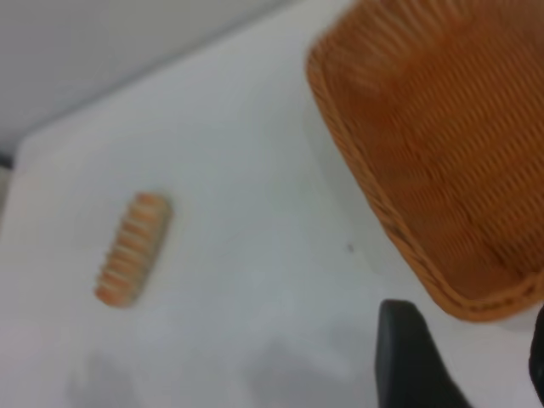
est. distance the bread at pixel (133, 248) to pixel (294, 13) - 34.6 centimetres
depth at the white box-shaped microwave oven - not in the image
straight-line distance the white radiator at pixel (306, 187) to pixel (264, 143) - not in view
